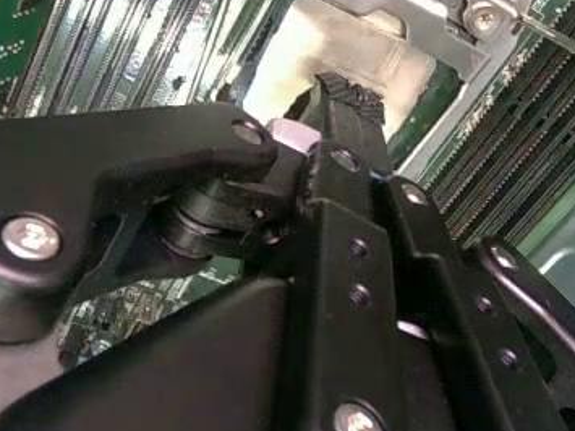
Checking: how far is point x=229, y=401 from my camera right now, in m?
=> 0.069 metres
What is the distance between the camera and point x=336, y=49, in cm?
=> 16.8 centimetres
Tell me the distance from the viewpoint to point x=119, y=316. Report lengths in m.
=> 0.233 metres
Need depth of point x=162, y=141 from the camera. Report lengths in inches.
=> 3.8 inches
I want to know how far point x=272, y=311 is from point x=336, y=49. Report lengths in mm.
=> 102 millimetres
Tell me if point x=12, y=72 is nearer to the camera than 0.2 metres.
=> yes
